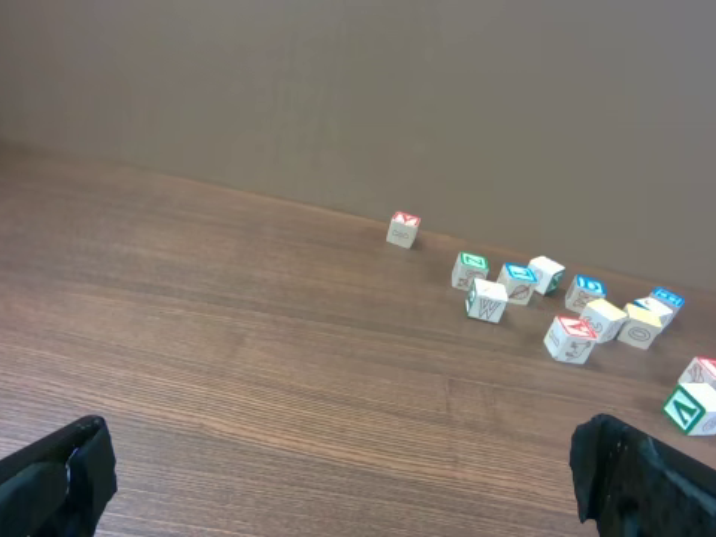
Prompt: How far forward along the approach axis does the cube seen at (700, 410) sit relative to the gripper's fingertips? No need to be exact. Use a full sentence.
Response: The approach depth from the fingertips to the cube seen at (700, 410) is about 22 centimeters.

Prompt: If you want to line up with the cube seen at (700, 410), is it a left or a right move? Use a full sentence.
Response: To grasp the cube seen at (700, 410), the jaws have to slide right.

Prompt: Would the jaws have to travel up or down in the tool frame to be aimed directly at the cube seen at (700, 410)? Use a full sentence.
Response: For pointing at the cube seen at (700, 410), the required vertical shift in the gripper's frame is down.

